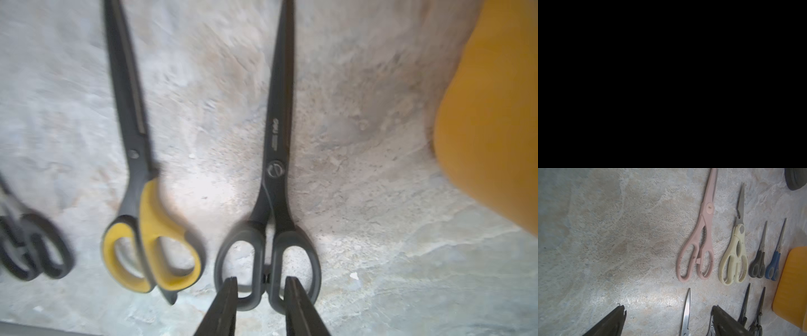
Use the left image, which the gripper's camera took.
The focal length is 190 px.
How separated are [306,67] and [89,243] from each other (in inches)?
7.51

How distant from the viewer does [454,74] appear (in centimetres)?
8.9

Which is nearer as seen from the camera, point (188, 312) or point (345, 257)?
point (345, 257)

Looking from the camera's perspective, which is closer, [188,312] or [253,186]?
[253,186]

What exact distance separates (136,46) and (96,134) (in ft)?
0.18

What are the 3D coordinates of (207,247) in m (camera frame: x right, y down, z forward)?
(-0.040, 0.050, 0.136)

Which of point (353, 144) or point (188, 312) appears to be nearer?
point (353, 144)

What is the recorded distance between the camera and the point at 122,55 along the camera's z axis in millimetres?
97

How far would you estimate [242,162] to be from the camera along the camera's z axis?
113mm

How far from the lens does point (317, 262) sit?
125 mm

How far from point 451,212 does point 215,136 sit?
0.14 meters

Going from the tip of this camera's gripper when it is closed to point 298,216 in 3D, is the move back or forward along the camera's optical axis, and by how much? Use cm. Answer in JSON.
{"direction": "forward", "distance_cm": 2.6}

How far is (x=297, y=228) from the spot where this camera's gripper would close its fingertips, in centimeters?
3.8

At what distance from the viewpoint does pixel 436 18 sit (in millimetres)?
83

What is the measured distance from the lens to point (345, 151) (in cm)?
10.5

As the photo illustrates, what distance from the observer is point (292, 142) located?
10.7cm

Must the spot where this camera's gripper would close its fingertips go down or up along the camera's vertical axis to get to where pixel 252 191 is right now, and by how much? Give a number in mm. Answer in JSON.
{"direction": "up", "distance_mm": 40}

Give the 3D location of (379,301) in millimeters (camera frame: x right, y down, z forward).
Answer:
(86, 88, 138)

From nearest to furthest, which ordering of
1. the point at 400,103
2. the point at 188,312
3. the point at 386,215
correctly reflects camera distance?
the point at 400,103
the point at 386,215
the point at 188,312

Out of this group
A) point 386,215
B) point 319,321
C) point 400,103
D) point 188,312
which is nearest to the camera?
point 319,321

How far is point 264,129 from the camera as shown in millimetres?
105

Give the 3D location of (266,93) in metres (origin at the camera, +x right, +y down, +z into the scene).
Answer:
(0.002, -0.039, 0.100)

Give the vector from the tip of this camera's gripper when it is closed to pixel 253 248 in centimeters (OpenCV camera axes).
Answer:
(-0.8, -0.1, 3.7)

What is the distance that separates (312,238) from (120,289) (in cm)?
16.3

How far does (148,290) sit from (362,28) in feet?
0.65

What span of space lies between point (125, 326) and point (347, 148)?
236mm

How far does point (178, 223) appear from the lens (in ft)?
0.43
